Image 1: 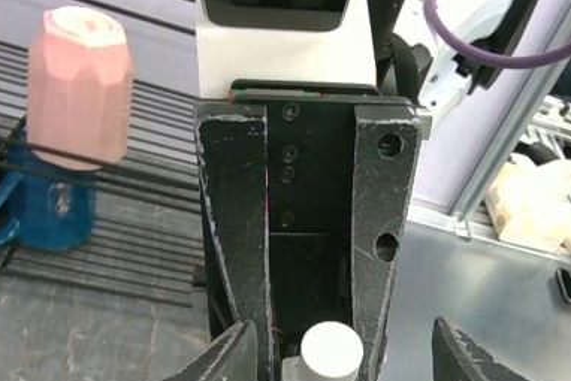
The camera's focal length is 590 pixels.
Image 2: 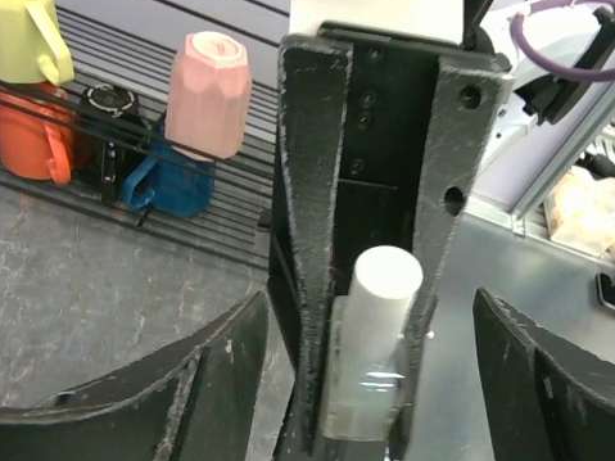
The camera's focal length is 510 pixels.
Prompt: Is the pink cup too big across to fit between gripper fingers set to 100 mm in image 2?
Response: No.

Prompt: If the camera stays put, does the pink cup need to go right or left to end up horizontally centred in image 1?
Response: Right.

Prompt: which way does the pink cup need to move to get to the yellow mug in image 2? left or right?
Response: Left.

